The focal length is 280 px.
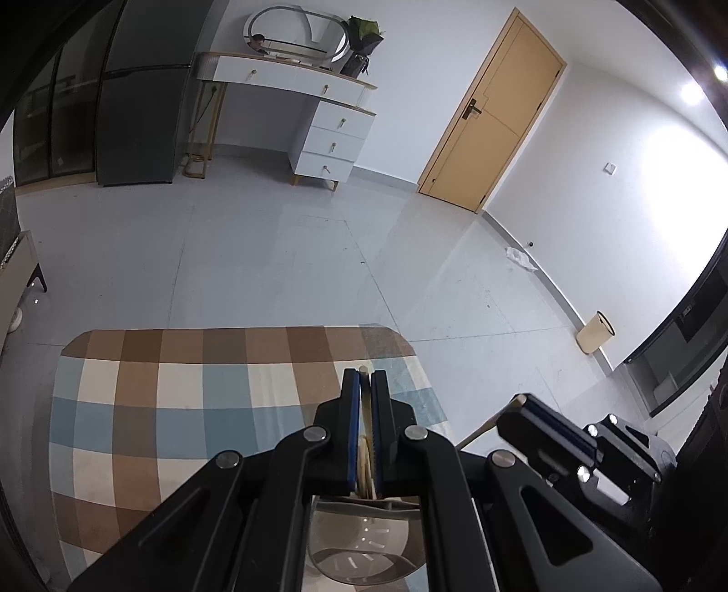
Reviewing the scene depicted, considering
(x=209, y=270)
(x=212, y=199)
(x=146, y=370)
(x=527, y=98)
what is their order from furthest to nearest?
(x=527, y=98), (x=212, y=199), (x=209, y=270), (x=146, y=370)

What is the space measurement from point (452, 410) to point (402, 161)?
6.473ft

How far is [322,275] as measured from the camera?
42.76 inches

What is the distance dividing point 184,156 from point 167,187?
16.91 inches

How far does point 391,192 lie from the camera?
2068 millimetres

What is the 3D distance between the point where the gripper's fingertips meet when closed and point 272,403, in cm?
24.4

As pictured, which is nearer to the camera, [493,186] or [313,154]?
[313,154]

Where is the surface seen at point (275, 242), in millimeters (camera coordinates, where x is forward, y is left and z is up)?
(1115, 370, 289)

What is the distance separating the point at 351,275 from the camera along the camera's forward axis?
1.16m

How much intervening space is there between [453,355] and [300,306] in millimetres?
617

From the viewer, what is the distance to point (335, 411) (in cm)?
9.2

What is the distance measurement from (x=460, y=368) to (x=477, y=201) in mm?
2307

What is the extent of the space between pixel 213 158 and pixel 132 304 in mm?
1275

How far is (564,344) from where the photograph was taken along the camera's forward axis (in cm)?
158.6

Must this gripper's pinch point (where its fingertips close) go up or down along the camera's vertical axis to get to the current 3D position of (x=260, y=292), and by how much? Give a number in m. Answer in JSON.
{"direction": "up", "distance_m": 0.098}

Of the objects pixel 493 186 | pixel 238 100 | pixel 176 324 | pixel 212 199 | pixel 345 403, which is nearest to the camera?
pixel 345 403

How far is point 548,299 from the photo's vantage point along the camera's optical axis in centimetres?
198.9

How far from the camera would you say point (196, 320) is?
732 mm

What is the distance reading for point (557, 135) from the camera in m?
1.82

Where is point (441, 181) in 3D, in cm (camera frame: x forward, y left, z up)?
(235.2, -72.5, 119.9)

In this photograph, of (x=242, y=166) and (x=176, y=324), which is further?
(x=242, y=166)

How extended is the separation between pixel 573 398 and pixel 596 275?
47.96 inches

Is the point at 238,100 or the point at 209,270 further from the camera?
the point at 238,100

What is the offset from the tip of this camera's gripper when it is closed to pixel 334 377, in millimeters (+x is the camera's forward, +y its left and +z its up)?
(263, 41, -60)

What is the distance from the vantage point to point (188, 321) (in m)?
0.72

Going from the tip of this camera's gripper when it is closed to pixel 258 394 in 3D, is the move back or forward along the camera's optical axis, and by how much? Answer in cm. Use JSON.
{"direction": "forward", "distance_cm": 19.9}

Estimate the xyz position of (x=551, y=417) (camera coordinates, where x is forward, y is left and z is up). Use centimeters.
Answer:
(10.1, -8.7, -4.9)
